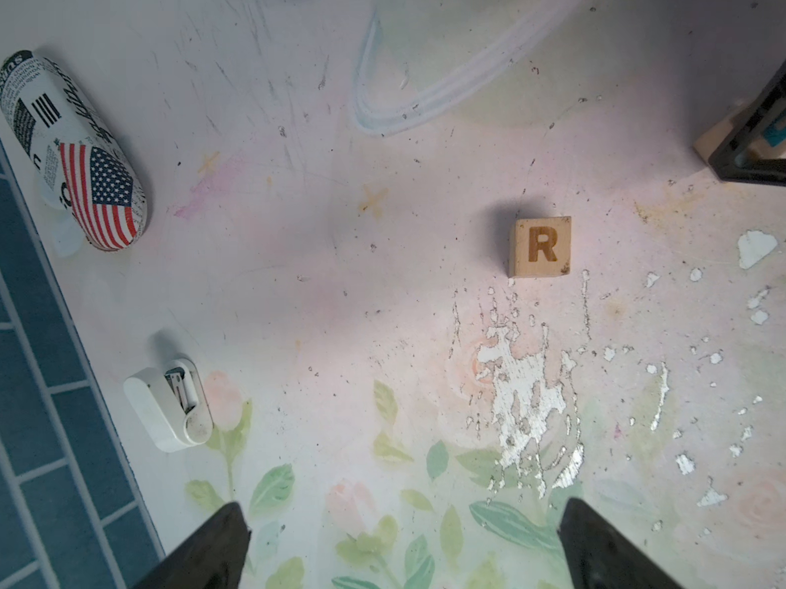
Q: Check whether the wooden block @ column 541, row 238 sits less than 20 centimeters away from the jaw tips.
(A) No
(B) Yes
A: B
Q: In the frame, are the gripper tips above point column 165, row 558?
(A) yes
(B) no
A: A
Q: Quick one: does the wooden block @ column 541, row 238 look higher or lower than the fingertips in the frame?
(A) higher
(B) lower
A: A
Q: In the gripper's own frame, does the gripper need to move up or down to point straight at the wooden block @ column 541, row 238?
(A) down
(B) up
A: B
